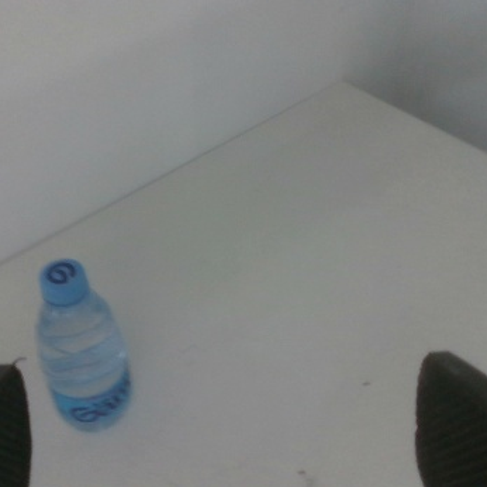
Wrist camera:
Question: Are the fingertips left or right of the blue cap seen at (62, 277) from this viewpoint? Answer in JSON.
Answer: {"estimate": "right"}

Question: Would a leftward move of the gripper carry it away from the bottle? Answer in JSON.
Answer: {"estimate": false}

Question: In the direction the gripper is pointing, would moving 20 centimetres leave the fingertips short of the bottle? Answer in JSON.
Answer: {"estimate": true}

